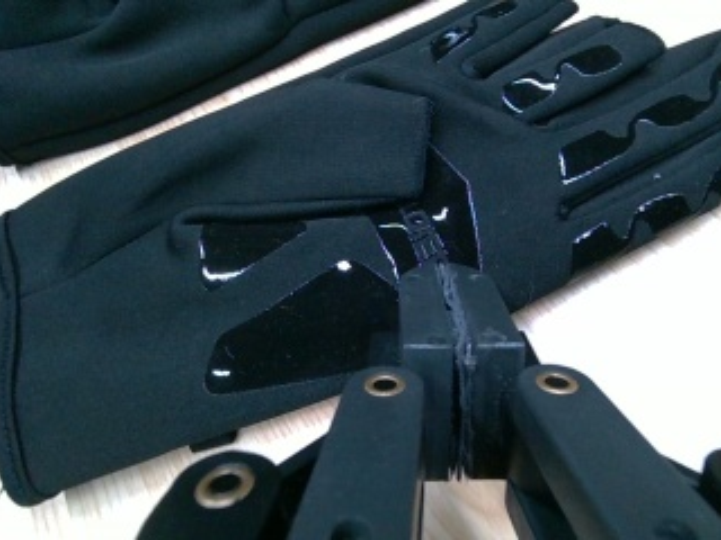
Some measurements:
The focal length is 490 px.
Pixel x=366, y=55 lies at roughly 7.6 inches from the camera.
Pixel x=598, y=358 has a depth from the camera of 4.7 inches.
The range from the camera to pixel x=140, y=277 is 5.8 inches.
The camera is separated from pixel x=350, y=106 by 6.2 inches.
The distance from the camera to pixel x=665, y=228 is 5.0 inches.
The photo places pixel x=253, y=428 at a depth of 5.0 inches.
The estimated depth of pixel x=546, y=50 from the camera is 6.7 inches.
